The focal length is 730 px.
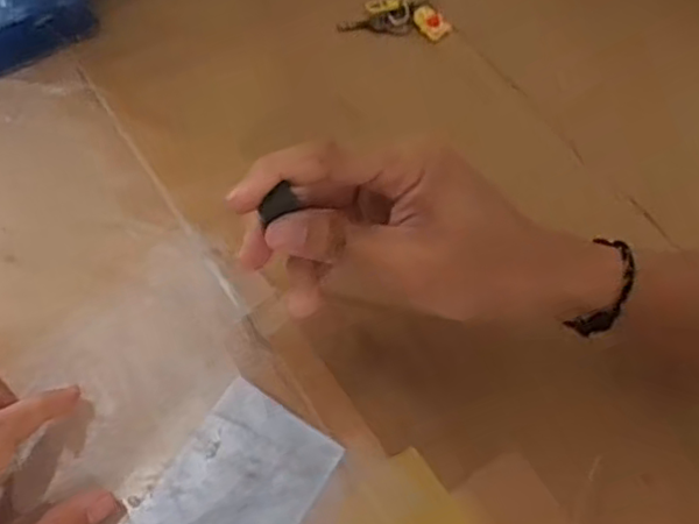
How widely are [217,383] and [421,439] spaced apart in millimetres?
99

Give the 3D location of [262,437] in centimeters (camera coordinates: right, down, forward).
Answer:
(-4.0, 7.9, 33.0)

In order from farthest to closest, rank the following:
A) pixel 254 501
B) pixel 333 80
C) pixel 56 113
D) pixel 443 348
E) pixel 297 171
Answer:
pixel 333 80 → pixel 56 113 → pixel 443 348 → pixel 254 501 → pixel 297 171

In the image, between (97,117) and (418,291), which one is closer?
(418,291)

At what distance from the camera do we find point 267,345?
0.353 meters

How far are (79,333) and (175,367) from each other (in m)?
0.051

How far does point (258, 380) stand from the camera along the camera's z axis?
34.4cm

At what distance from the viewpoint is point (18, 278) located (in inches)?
13.77

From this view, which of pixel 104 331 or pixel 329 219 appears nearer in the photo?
pixel 329 219

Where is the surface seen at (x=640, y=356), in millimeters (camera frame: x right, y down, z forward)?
(137, 45, 370)

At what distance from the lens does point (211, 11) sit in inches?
18.49

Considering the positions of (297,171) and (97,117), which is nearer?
(297,171)

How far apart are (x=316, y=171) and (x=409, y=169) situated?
0.036m

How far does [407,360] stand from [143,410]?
0.128m

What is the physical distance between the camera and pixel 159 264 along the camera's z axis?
1.185ft

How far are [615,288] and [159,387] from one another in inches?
7.99

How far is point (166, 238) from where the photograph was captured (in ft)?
1.212

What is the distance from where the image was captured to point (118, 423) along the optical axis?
1.063ft

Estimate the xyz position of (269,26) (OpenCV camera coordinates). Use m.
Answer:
(-0.054, -0.155, 0.472)

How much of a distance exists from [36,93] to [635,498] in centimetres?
37.8

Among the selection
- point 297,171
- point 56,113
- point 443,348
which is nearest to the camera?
point 297,171

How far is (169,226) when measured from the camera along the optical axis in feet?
1.226

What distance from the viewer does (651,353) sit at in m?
0.370
